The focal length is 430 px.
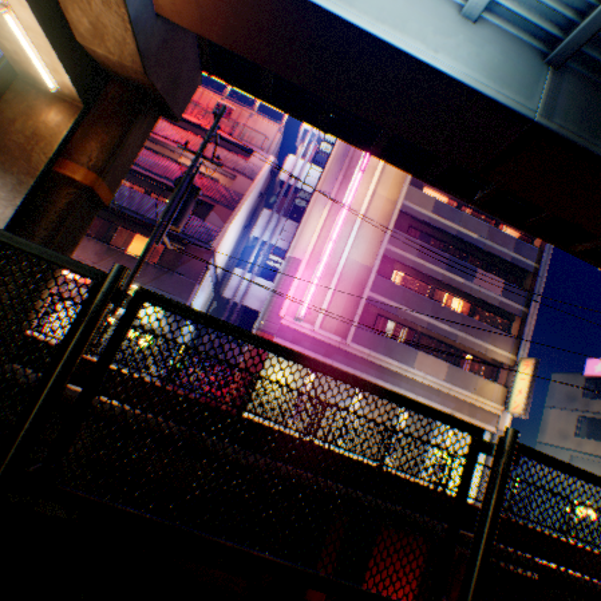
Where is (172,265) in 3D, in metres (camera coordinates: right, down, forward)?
(-6.83, -1.95, 23.72)

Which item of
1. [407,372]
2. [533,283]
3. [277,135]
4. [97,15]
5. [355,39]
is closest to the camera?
[355,39]

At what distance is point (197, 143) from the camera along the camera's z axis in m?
28.5

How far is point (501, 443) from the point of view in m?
2.61

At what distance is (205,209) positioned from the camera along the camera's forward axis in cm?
2626

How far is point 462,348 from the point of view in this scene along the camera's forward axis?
2636 centimetres

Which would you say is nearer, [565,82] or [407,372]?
[565,82]

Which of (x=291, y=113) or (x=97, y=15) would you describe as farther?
(x=291, y=113)

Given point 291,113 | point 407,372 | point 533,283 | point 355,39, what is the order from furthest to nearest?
point 533,283 > point 407,372 > point 291,113 > point 355,39

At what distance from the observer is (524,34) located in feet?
23.5

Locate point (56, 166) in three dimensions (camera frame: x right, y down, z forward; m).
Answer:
(-5.59, -3.13, 10.27)

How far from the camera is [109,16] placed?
776 centimetres

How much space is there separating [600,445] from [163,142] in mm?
35968

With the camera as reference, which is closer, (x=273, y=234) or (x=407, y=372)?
(x=407, y=372)

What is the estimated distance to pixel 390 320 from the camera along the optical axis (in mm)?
26101

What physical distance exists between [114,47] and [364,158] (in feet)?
57.4

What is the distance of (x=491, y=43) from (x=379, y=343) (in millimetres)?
18505

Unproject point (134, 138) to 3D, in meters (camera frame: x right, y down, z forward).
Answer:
(-4.24, -4.21, 11.23)

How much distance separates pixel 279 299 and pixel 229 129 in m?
15.2

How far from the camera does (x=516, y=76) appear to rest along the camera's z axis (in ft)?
23.1

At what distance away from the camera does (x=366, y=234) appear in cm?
2521

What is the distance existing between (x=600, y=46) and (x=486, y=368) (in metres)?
22.8

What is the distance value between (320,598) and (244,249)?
31099 millimetres
